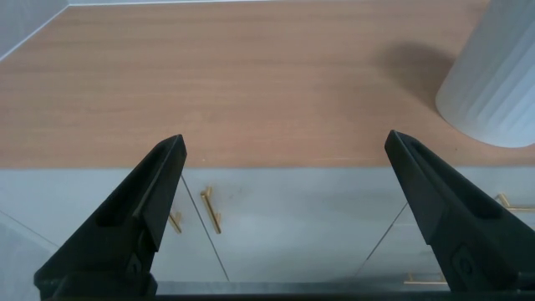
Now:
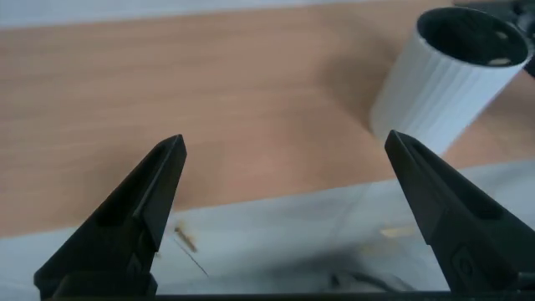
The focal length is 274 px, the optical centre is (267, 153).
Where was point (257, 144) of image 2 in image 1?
[305, 111]
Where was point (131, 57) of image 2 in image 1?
[189, 29]
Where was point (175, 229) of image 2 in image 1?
[204, 196]
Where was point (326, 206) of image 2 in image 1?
[374, 200]
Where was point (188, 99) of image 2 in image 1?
[238, 66]
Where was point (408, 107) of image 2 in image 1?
[491, 74]
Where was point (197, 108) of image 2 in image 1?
[246, 74]
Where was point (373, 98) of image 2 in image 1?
[439, 83]
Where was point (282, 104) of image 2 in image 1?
[335, 78]
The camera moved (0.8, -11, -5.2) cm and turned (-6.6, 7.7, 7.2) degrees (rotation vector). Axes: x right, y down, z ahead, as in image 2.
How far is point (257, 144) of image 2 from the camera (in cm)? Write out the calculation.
Same point in image 1: (305, 111)
Lens distortion: small
Corrected for the turn = (305, 111) rotated by (6.6, -7.7, -7.2) degrees = (261, 76)
Parallax in y = 76 - 144 = -68 px
Pixels from centre = 76 - 153 = -77 px
Depth = (focal length × move down - pixels from centre × move ahead) / parallax = (274 × (-11) - (-77) × (-5.2)) / (-68) = (-3014 - 400.4) / (-68) = -3414.4 / (-68) = 50.2 cm
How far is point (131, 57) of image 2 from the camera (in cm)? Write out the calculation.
Same point in image 1: (189, 29)
Lens distortion: small
Corrected for the turn = (189, 29) rotated by (6.6, -7.7, -7.2) degrees = (122, -5)
Parallax in y = -5 - 57 = -62 px
Pixels from centre = -5 - 153 = -158 px
Depth = (focal length × move down - pixels from centre × move ahead) / parallax = (274 × (-11) - (-158) × (-5.2)) / (-62) = (-3014 - 821.6) / (-62) = -3835.6 / (-62) = 61.9 cm
